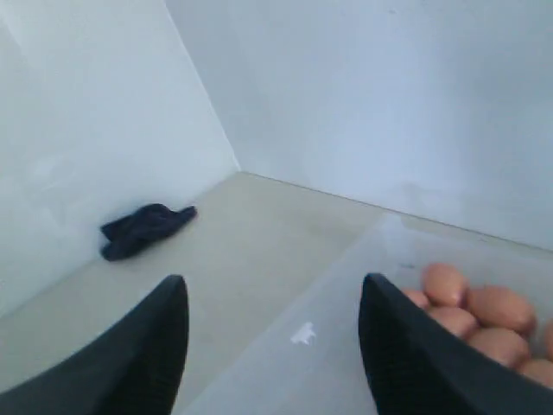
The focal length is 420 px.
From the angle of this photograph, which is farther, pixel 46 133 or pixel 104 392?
pixel 46 133

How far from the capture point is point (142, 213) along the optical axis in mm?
876

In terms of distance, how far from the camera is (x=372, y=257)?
0.491m

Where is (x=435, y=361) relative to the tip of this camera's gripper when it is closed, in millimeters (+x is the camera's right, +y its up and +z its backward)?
(29, 1, 44)

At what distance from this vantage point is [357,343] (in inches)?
4.43

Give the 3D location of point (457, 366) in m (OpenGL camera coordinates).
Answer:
(0.032, -0.031, -0.075)

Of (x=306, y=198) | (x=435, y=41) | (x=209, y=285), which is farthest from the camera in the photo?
(x=306, y=198)

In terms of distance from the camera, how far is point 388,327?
0.092m

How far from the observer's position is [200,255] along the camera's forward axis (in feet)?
2.437

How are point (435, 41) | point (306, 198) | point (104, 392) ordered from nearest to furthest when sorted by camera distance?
1. point (104, 392)
2. point (435, 41)
3. point (306, 198)

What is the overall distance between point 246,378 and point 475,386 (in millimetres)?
370

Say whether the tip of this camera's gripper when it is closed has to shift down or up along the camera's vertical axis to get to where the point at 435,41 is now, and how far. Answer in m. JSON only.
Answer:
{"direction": "up", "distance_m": 0.180}

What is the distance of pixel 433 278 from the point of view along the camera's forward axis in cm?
42.7

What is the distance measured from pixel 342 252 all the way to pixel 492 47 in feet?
1.044

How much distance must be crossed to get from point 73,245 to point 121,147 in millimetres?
218

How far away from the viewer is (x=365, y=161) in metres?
0.615

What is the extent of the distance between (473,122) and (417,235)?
0.451 feet

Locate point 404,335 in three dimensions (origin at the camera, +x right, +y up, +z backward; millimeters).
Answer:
(26, -29, -86)

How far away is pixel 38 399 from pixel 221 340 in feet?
1.608

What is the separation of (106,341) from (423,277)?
16.16 inches

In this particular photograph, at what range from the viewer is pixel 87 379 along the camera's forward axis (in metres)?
0.070

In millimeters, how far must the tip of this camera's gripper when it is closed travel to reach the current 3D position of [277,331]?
317

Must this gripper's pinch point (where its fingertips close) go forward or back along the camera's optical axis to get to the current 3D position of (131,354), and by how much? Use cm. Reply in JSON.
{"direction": "back", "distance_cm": 4.2}

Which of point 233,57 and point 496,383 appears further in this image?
point 233,57

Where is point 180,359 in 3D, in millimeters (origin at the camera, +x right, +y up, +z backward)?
(-23, -42, -106)

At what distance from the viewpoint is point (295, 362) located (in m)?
0.437

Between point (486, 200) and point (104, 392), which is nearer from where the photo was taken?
point (104, 392)
